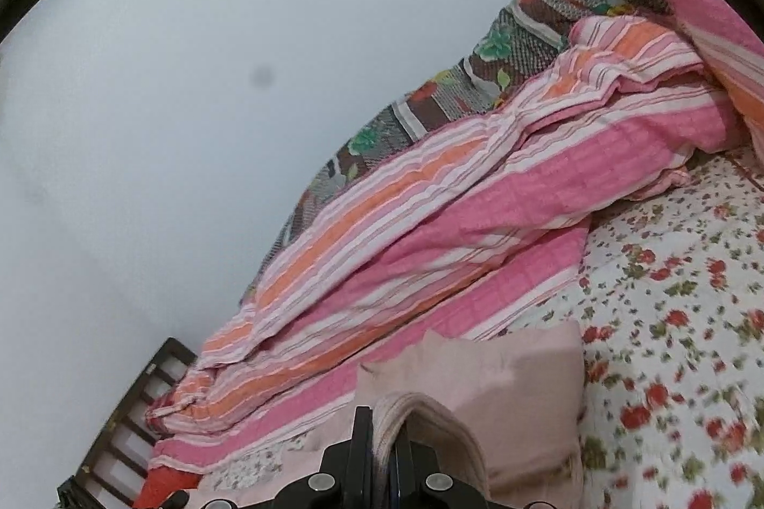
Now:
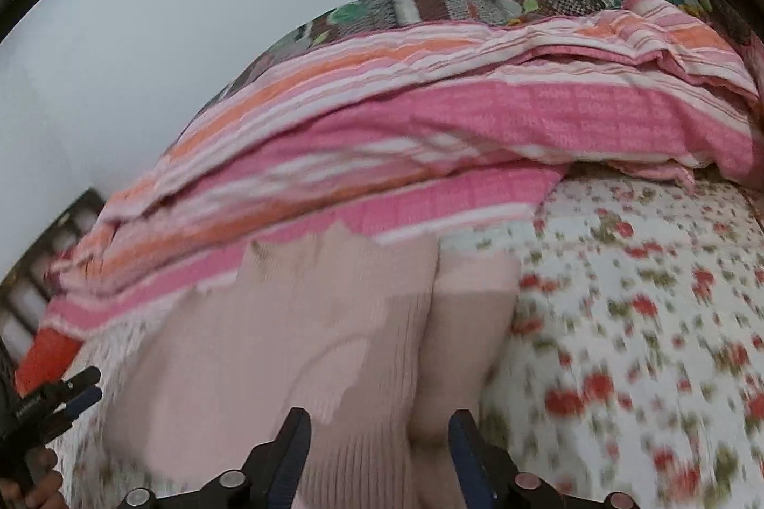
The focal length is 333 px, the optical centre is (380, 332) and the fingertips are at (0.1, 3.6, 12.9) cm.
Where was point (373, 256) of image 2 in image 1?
[468, 352]
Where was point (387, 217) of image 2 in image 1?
[468, 315]
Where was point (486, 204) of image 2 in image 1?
[540, 280]
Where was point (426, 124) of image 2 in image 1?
[473, 232]
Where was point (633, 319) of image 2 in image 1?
[671, 332]
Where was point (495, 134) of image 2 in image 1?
[526, 221]
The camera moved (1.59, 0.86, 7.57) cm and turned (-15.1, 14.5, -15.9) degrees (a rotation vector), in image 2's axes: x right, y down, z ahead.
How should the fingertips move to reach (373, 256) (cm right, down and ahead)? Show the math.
Same point in image 1: (468, 352)
Lens distortion: too large to triangulate
Depth ≈ 27.1 cm
Right of the camera = (x - centre x) · depth / focal length = (373 - 380) · 27.1 / 333 = -0.6 cm
Down from the camera = (y - centre y) · depth / focal length = (256 - 332) · 27.1 / 333 = -6.2 cm
Offset = (right, down, depth) - fingertips = (-0.6, -6.2, 27.1) - (0.1, 3.6, 12.9) = (-0.7, -9.8, 14.2) cm
Between the fingers? no
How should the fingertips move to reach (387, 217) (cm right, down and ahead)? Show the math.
Same point in image 1: (468, 315)
Lens distortion: too large to triangulate
Depth ≈ 33.2 cm
Right of the camera ≈ 0.8 cm
Down from the camera ≈ -12.0 cm
Offset = (right, down, depth) - fingertips = (0.8, -12.0, 33.2) - (0.1, 3.6, 12.9) = (0.7, -15.6, 20.3) cm
Between the fingers? no
